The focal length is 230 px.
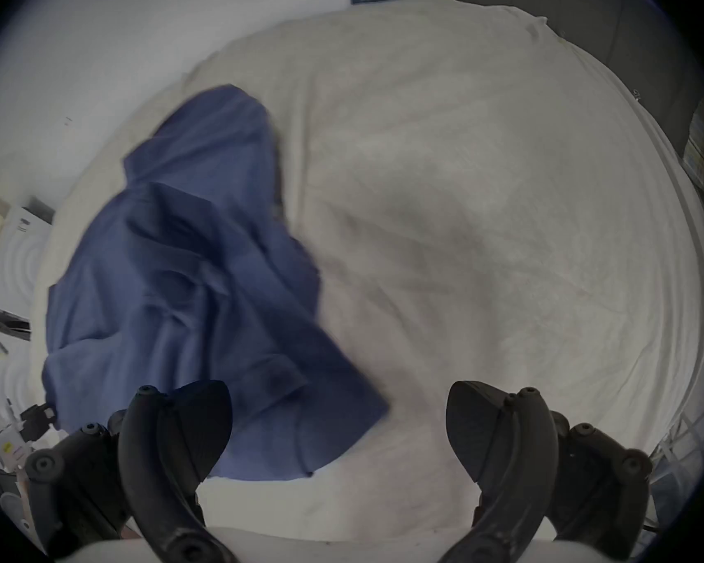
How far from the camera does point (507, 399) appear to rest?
5.9cm

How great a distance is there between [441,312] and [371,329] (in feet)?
0.123

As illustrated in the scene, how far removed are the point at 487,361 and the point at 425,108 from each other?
0.186m

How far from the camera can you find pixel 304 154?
0.150m

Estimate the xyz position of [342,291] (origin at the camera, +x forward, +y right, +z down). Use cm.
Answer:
(12.4, -0.5, 0.5)

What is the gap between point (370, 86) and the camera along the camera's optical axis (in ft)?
0.549

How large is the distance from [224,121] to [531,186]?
28.1 centimetres

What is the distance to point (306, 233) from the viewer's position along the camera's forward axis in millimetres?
133

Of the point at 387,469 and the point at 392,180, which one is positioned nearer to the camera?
the point at 387,469

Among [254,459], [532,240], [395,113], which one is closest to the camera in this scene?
[254,459]

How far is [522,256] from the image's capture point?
0.115 m

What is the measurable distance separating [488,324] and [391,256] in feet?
0.213

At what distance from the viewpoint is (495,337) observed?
10.8 centimetres

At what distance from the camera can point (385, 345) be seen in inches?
4.54

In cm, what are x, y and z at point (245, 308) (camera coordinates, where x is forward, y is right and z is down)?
(13.1, -6.3, 1.7)

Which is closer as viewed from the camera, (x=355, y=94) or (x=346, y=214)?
(x=346, y=214)

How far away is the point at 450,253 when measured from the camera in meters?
0.123

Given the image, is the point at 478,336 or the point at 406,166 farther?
the point at 406,166

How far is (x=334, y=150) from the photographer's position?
149 mm

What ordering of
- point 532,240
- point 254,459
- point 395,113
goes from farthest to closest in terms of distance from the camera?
point 395,113
point 532,240
point 254,459

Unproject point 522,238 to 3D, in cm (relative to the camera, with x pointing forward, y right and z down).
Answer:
(11.8, 10.5, -2.5)

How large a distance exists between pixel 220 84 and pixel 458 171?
0.393 metres

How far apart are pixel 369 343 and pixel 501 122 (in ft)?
0.651
